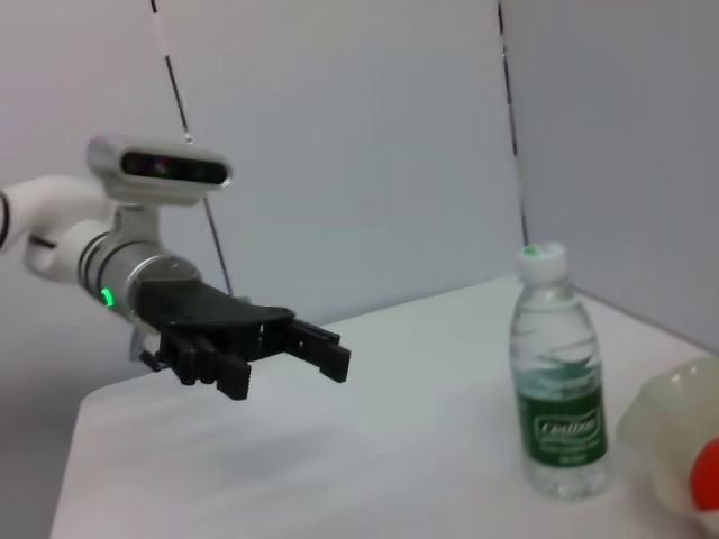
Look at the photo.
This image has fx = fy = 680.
How far from the camera would you say the spot at (551, 354) is (meters)? No need to be exact.
Answer: It's roughly 0.45 meters from the lens.
Find which of the spot at (431, 262) and the spot at (507, 457) lies farther from the camera.
Answer: My answer is the spot at (431, 262).
What's the depth to the spot at (288, 47) (meters)? No need to be exact.
Answer: About 0.80 meters.
Depth to the spot at (585, 477), please. Measure in meters. No need to be exact.
Answer: 0.47 meters.
Determine whether the spot at (556, 190) or the spot at (103, 487) is closer to the camera.
Answer: The spot at (103, 487) is closest.
I'd like to know the distance between the spot at (431, 262) and the spot at (551, 354). Measure in meters. No need to be exact.
Answer: Just about 0.47 meters.
